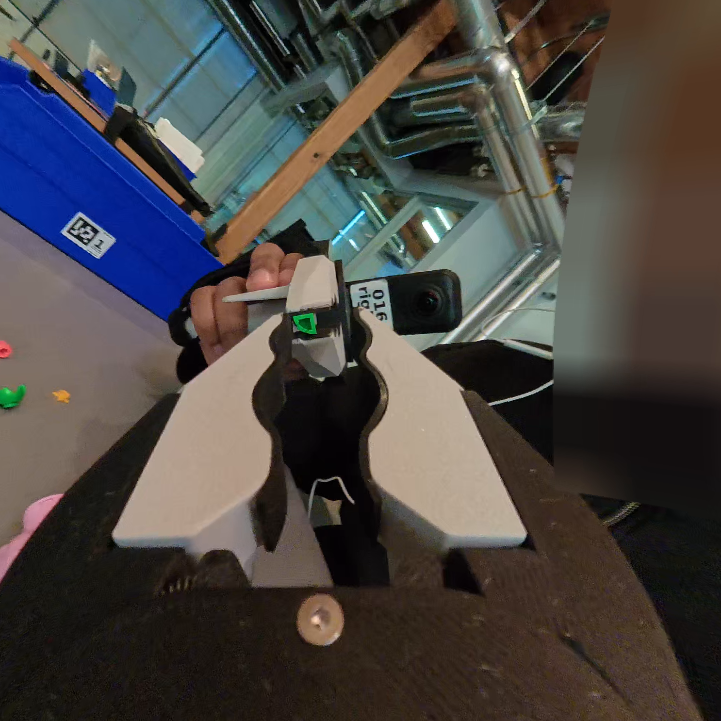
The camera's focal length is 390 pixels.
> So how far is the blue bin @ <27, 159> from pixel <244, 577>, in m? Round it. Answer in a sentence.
The direct distance between the blue bin @ <27, 159> and pixel <244, 577> works out to 0.45 meters.
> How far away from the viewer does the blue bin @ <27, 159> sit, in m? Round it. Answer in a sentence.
The distance between the lens and the blue bin @ <27, 159> is 0.33 meters.
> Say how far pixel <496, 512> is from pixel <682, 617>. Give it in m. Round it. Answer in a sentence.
Going straight from pixel <496, 512> to pixel <682, 617> covers 0.24 meters.
